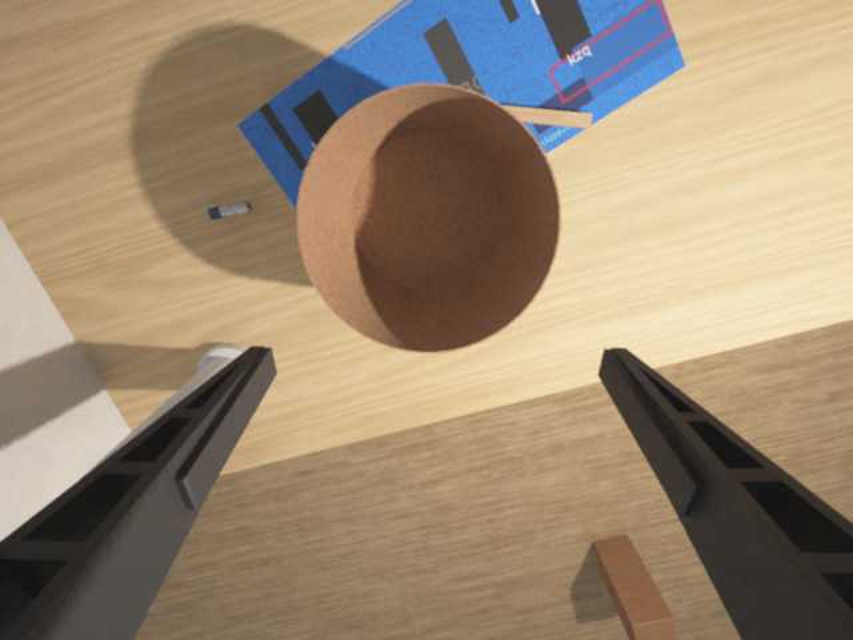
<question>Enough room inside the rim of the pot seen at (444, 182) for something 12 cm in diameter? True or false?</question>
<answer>True.</answer>
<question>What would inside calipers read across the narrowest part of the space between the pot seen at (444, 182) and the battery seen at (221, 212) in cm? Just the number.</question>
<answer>12</answer>
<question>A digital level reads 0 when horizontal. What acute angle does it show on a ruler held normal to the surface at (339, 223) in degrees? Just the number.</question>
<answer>12</answer>
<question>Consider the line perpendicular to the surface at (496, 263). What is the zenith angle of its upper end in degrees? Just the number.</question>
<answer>76</answer>
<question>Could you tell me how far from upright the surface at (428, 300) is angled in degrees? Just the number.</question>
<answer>13</answer>
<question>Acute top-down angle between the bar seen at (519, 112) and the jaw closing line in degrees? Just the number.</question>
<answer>5</answer>
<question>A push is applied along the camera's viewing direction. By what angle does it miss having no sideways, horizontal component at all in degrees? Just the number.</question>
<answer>19</answer>
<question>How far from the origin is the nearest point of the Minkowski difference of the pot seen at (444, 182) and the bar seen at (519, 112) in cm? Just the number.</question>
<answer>3</answer>
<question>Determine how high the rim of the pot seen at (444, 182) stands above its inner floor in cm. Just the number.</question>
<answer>16</answer>
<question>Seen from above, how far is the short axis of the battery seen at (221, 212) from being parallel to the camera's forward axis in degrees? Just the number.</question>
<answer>11</answer>
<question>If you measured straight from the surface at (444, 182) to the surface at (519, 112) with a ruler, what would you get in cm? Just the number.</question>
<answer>11</answer>
